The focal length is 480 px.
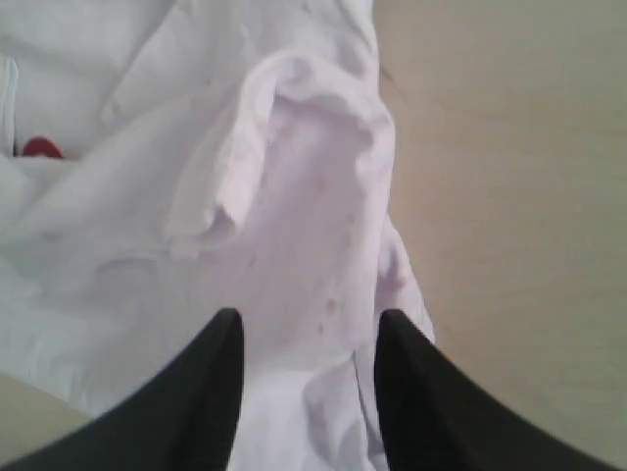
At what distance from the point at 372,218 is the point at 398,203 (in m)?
0.016

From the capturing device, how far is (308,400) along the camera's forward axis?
223 millimetres

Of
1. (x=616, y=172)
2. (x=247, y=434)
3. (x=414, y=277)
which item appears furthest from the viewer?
(x=247, y=434)

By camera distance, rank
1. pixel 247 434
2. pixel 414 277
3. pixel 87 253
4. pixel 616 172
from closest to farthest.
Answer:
1. pixel 616 172
2. pixel 414 277
3. pixel 247 434
4. pixel 87 253

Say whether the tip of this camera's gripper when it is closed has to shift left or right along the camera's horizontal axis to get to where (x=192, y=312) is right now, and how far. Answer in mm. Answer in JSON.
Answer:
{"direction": "left", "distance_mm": 63}

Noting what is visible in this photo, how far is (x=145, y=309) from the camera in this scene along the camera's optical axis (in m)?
0.282

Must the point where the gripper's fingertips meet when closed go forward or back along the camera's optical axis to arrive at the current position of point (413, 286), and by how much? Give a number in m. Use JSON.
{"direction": "forward", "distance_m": 0.072}

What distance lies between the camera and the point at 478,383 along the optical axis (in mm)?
184

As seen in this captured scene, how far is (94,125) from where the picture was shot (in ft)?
0.956

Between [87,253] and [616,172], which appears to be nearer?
[616,172]

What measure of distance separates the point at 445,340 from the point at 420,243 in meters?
0.039

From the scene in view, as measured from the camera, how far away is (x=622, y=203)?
152 millimetres

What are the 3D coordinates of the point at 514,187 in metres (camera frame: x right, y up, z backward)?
(0.071, 0.010, -0.170)

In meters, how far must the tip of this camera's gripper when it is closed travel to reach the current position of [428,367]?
0.038

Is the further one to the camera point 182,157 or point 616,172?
point 182,157

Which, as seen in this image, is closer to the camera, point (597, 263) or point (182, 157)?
point (597, 263)

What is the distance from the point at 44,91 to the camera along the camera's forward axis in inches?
12.30

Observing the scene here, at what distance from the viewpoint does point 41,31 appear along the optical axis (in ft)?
0.995

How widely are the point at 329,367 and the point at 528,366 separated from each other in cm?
8.1

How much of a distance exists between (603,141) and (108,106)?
0.246 meters

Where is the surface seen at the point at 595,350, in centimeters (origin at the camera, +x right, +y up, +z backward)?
(9.2, -4.4, -15.9)

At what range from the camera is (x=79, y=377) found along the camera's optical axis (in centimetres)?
32.9

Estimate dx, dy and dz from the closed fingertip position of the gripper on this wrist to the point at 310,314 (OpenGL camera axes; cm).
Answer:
(0.0, -1.0, -8.4)

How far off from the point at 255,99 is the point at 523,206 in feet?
0.338

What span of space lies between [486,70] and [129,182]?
0.184m

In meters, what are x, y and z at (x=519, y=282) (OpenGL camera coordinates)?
(0.073, -0.023, -0.172)

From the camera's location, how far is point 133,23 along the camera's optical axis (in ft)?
0.836
